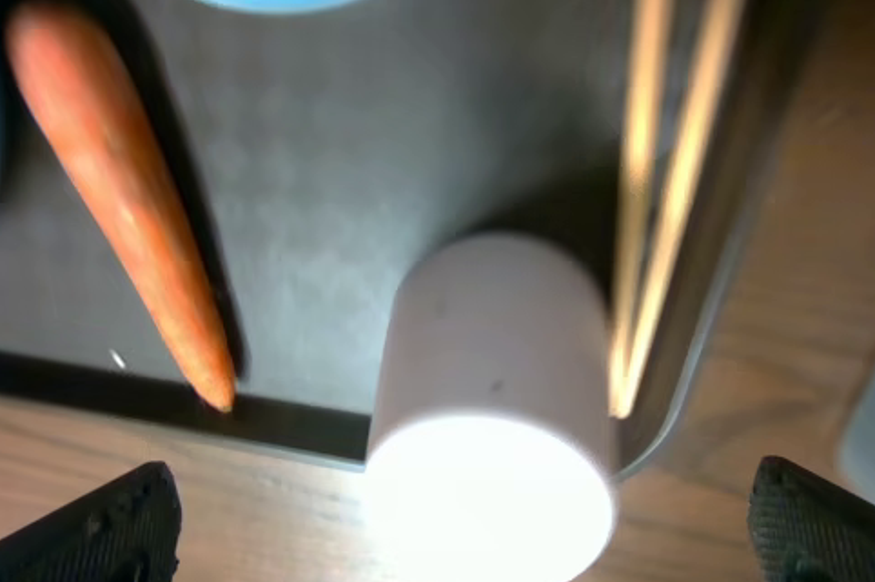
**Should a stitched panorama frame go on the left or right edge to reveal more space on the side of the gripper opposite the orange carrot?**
Right.

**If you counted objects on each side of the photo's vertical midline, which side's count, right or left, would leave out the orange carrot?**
Right.

